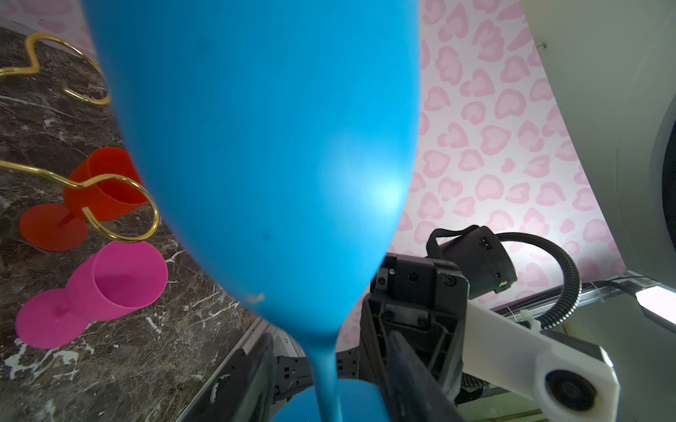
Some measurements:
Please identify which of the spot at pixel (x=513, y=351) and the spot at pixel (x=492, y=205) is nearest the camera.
the spot at pixel (x=513, y=351)
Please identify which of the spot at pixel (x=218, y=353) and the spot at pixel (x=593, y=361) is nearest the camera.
the spot at pixel (x=593, y=361)
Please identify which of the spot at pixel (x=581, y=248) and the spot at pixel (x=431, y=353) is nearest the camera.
the spot at pixel (x=431, y=353)
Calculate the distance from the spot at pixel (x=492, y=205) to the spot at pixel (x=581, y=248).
0.250 m
